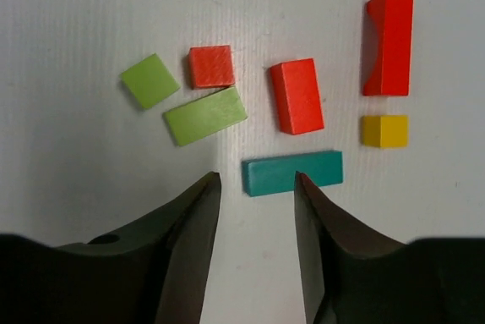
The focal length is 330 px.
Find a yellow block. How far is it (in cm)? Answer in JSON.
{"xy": [385, 132], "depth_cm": 25.0}
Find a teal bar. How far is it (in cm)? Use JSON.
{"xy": [265, 176], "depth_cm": 23.8}
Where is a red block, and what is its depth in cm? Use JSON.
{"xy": [293, 77], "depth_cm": 22.4}
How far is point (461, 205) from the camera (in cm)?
31.2
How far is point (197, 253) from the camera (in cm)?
10.8
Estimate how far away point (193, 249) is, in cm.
10.2
